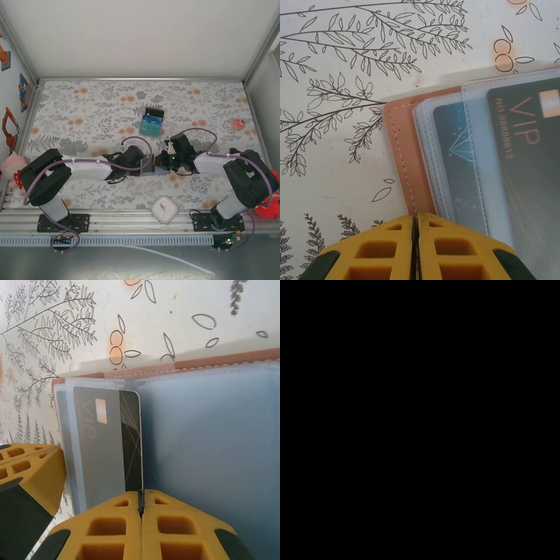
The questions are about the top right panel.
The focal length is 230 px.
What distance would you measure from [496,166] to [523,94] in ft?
0.104

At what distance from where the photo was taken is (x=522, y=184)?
97mm

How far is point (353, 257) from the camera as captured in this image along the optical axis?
0.059 m

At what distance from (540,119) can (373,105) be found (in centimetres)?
7.1

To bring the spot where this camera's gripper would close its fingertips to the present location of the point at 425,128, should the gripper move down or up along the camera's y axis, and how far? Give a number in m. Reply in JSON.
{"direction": "up", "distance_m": 0.039}

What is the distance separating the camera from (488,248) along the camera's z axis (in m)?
0.064

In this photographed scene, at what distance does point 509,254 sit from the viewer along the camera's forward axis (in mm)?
61

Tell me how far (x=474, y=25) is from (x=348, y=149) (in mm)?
82

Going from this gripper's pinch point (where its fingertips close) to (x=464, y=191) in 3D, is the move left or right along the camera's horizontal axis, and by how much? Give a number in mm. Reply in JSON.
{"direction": "right", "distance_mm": 20}

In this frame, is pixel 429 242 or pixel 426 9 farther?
pixel 426 9

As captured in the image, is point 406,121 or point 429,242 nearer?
point 429,242

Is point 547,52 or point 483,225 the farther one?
point 547,52

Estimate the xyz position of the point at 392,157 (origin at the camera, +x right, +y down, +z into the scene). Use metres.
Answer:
(-0.012, 0.008, 0.098)

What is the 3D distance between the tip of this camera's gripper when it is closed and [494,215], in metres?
0.033

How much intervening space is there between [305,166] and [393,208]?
0.131 ft

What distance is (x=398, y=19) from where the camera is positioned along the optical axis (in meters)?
0.102

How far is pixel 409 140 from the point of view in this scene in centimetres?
9.6

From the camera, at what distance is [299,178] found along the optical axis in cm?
9.0

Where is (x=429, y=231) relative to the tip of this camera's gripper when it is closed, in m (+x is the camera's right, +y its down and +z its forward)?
(0.005, -0.005, -0.019)

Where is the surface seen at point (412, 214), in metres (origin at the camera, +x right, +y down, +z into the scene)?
(-0.003, 0.031, 0.096)

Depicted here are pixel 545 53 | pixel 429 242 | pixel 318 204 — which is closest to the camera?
pixel 429 242

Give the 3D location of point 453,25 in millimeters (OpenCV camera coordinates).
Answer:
(16, -54, 108)

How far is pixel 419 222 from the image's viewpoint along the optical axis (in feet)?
0.266

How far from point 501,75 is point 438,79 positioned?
3.1 centimetres

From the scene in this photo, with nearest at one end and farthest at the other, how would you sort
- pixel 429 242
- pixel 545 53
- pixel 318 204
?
pixel 429 242
pixel 318 204
pixel 545 53

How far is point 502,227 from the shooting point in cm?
9.7

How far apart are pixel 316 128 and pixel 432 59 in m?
0.059
